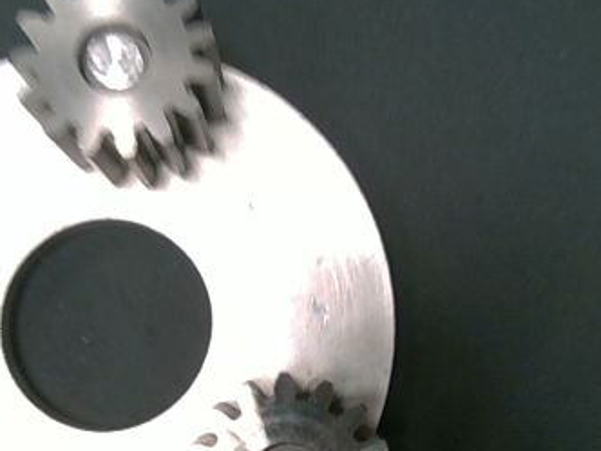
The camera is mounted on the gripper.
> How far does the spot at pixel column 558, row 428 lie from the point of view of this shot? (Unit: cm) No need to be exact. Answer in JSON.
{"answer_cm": 17}
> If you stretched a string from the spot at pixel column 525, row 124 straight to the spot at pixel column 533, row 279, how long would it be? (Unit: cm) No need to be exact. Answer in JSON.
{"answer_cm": 4}
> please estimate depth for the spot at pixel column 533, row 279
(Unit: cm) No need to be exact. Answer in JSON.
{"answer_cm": 17}
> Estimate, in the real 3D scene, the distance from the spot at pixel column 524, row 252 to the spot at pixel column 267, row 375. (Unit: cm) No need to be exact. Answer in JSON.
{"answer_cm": 7}
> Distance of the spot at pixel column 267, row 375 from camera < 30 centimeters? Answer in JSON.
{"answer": true}
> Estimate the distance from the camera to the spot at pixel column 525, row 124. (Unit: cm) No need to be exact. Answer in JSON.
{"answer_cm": 18}
